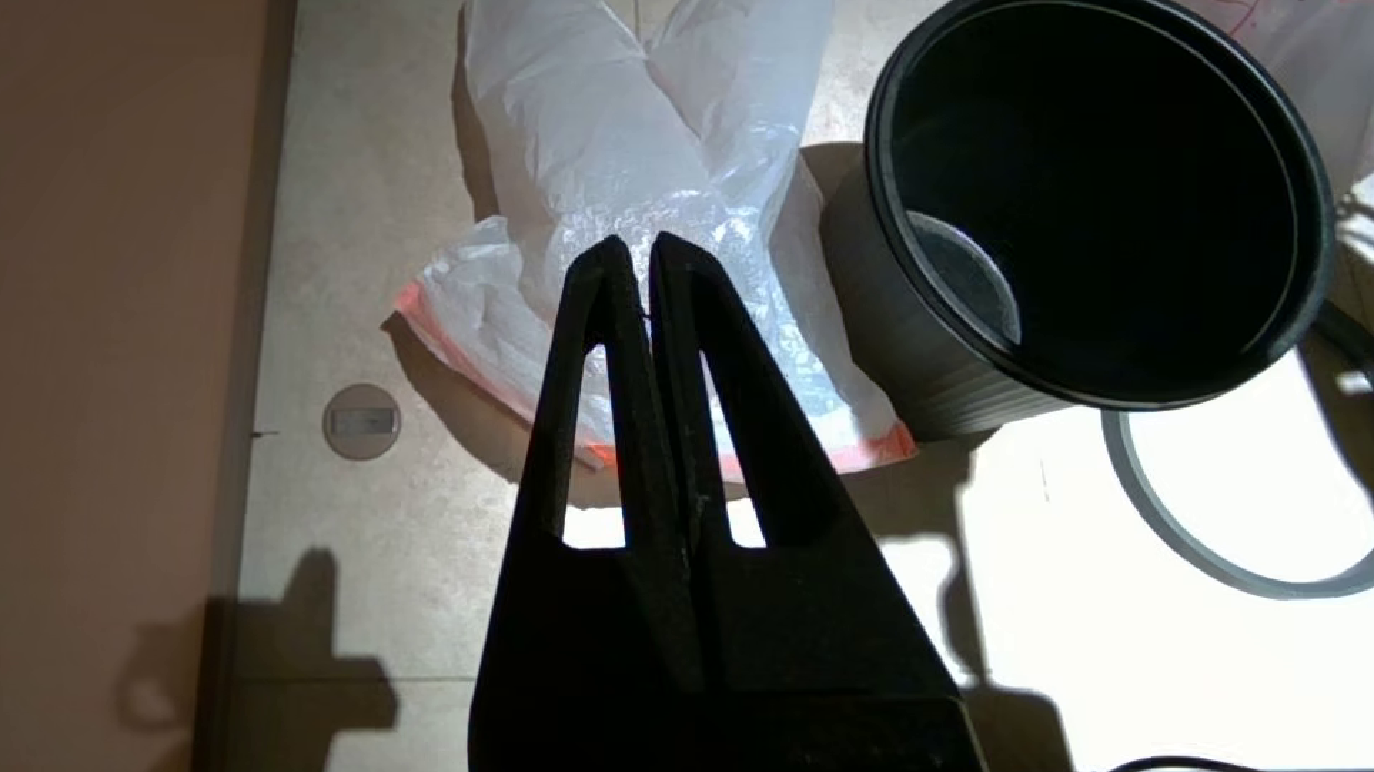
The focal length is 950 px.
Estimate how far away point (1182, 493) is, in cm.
72.6
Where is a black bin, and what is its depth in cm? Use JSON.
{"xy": [1080, 206], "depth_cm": 69.6}
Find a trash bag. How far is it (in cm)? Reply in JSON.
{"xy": [644, 134], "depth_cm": 62.8}
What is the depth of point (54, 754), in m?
0.438
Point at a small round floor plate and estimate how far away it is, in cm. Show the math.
Position in the image: (364, 408)
Edge pixels: (360, 384), (360, 460)
Span in the image = 460 − 384 = 76 px
Actual span ≈ 6.2 cm
Depth = focal length × actual span / span in the image = 950 × 6.2 / 76 = 77.5 cm
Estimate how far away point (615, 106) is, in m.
0.644
